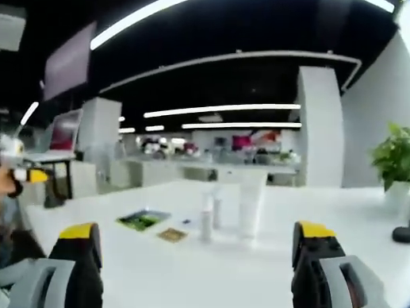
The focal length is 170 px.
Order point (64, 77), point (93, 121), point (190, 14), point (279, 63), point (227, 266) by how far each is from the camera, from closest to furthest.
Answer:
point (227, 266)
point (64, 77)
point (190, 14)
point (279, 63)
point (93, 121)

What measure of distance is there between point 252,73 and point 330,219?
339.3cm

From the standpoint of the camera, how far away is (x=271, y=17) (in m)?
1.600

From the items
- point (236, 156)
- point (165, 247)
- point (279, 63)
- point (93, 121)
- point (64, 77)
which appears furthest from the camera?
point (236, 156)

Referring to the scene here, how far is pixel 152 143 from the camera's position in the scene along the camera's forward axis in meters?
5.068

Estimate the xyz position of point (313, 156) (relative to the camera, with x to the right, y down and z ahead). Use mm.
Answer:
(1719, 34, 2268)

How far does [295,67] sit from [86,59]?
130.89 inches

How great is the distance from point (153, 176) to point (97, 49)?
2.830 m

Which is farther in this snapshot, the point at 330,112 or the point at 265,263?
the point at 330,112

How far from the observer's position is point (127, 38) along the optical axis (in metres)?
2.205

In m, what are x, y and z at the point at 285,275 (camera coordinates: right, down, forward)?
(0.150, 0.223, 0.224)

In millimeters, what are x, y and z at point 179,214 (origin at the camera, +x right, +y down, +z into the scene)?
(-88, 215, 566)

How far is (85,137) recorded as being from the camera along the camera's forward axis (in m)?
3.783

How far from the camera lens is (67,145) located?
657 mm

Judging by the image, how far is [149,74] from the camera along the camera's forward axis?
10.465 ft

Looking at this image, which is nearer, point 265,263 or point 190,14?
point 265,263

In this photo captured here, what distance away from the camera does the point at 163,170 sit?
309.0 cm

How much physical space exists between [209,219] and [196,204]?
33.7cm

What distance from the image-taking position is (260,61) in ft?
8.832

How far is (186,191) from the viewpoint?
0.945 meters

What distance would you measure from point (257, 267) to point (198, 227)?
23.4 cm

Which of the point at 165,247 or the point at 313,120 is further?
the point at 313,120

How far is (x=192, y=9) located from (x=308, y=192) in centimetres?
249.0
